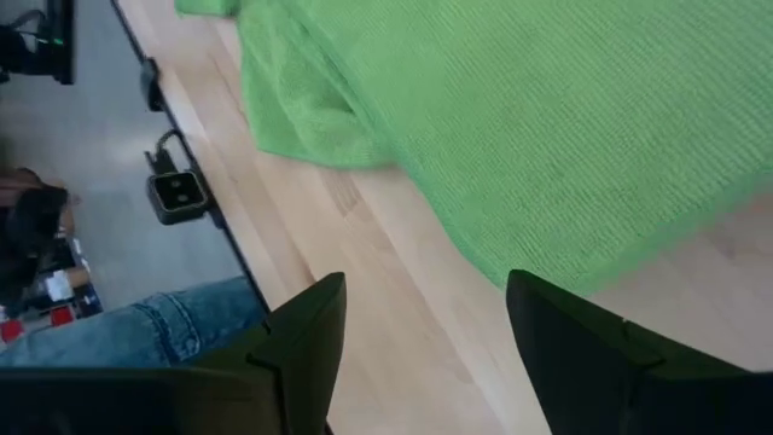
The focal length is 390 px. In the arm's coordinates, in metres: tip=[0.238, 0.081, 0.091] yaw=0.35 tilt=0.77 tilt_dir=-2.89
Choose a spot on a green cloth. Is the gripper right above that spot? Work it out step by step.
Green cloth: at (570, 115)
Going straight down, the gripper lands at: (547, 223)
Gap right in the image ≈ 0.003 m
Gap up in the image ≈ 0.045 m
Image right, in the arm's axes = (cos(yaw), sin(yaw)) = (cos(0.35), sin(0.35)) = (0.939, 0.343)
Image up, in the arm's axes = (-sin(yaw), cos(yaw)) = (-0.343, 0.939)
Move = gap right · image right + gap up · image up = 0.003 · (0.939, 0.343) + 0.045 · (-0.343, 0.939) = (-0.013, 0.043) m
Goal = tip + move = (0.238, 0.081) + (-0.013, 0.043) = (0.225, 0.124) m
Distance to move = √((-0.013)² + 0.043²) = 0.045 m
Lined up (within 0.02 m)? 0.045 ≥ 0.02, so no
